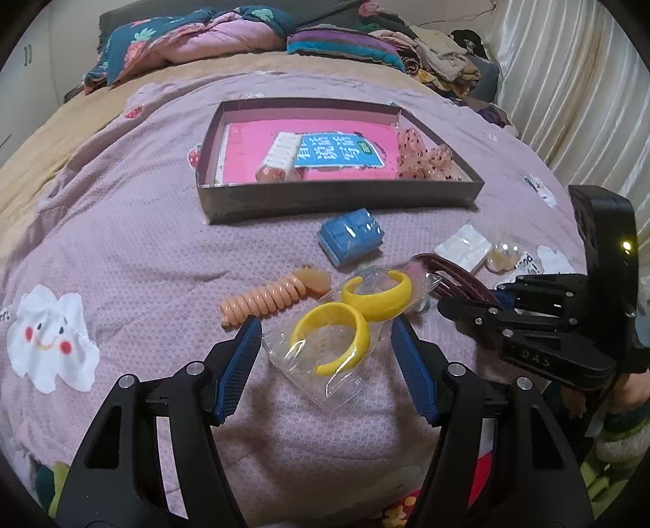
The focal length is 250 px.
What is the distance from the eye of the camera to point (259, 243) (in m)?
0.189

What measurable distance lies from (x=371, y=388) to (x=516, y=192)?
16.28 inches

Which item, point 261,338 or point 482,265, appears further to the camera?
point 482,265

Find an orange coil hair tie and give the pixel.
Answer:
(268, 297)

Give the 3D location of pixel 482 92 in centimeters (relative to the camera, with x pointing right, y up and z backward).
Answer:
(121.6, 128.0, -131.7)

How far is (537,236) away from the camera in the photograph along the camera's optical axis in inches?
10.42

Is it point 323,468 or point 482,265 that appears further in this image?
point 482,265

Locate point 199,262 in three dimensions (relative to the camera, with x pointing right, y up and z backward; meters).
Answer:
(-0.094, -0.002, -0.172)

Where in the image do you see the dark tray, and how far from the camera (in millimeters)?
(341,199), 212 millimeters

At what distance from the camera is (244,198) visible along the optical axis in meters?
0.185

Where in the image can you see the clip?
[455, 276]

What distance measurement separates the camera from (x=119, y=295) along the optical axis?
0.143 meters

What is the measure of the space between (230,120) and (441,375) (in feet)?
1.284

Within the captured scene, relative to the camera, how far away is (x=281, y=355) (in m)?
0.101

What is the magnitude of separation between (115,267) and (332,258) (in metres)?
0.183

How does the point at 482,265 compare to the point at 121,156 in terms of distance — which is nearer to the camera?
the point at 482,265

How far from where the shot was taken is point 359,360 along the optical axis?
0.302 ft

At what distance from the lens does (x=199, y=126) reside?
0.296m

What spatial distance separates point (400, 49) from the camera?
116.1 cm

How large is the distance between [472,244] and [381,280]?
0.481 feet

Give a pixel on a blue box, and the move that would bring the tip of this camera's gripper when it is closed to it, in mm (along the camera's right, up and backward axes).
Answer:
(352, 236), offset (21, 52, -53)
